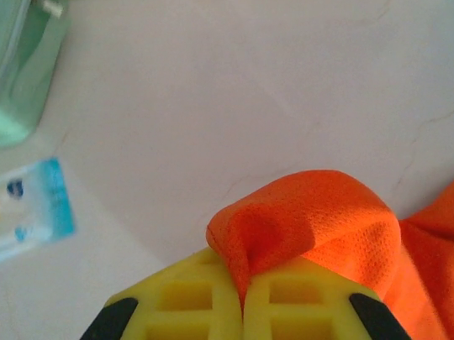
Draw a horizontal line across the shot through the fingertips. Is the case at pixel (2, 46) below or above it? In the shot, the case at pixel (2, 46) is above the fingertips.
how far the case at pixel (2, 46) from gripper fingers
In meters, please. The gap is 0.363m.
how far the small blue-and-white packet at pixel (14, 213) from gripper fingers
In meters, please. The gap is 0.347m.
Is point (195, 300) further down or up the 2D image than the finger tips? In the 2D image, point (195, 300) appears further down.
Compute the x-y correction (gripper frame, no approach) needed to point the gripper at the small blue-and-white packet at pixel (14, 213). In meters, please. Move 0.238m left and 0.149m down.
